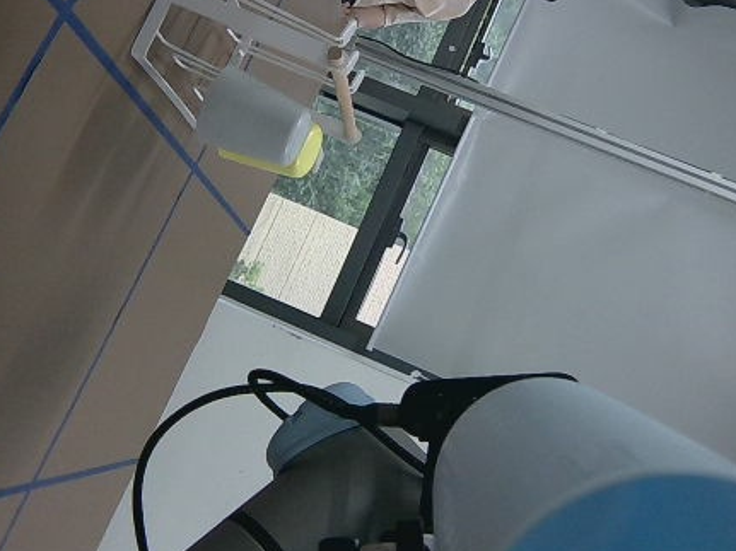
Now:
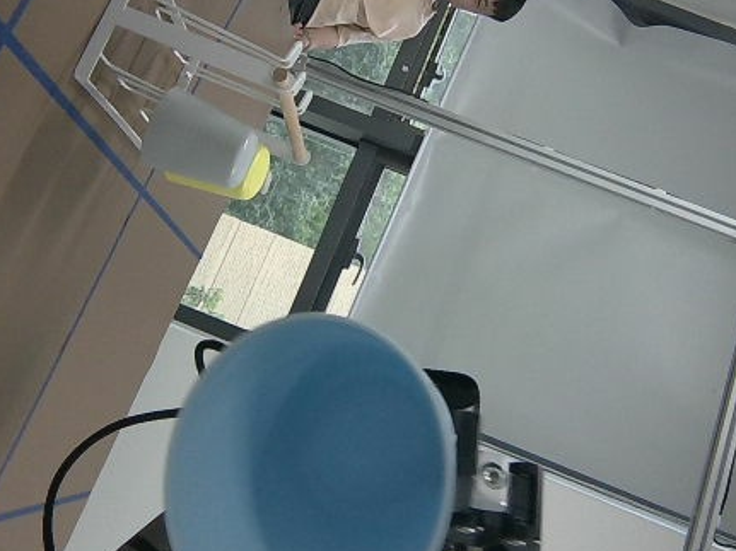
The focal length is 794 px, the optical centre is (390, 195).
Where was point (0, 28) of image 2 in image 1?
[61, 5]
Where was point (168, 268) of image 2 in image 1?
[218, 244]
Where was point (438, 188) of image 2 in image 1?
[484, 169]
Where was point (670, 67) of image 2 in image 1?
[725, 48]
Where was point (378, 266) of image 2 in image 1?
[421, 246]
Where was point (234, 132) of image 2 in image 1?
[288, 110]
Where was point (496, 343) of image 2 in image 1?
[540, 326]
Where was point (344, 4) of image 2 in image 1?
out of view
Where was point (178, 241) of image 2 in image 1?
[228, 217]
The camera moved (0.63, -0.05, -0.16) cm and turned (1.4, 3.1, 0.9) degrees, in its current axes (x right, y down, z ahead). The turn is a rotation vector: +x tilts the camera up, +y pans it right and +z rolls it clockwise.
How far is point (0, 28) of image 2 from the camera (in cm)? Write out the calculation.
Match in image 1: (61, 5)
Lens distortion: small
Corrected for the turn = (61, 5) rotated by (-1.4, -3.1, -0.9) degrees = (9, 27)
Parallax in x = 9 - 0 = 9 px, too small to triangulate
Depth: about 56.2 cm
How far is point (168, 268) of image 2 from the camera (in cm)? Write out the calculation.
Match in image 1: (218, 244)
Lens distortion: small
Corrected for the turn = (218, 244) rotated by (-1.4, -3.1, -0.9) degrees = (173, 267)
Parallax in x = 173 - 168 = 5 px, too small to triangulate
Depth: about 116.9 cm
